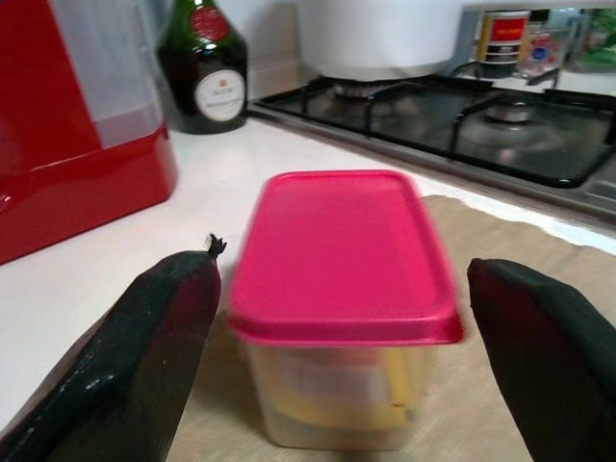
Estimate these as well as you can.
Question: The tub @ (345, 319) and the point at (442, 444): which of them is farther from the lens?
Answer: the point at (442, 444)

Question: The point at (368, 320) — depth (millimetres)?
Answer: 100 millimetres

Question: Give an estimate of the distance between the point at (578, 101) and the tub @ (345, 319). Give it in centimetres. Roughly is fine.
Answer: 47 centimetres

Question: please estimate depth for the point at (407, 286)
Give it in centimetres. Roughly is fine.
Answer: 11 centimetres

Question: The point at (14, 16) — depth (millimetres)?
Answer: 208 millimetres

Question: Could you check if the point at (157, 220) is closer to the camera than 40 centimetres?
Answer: yes

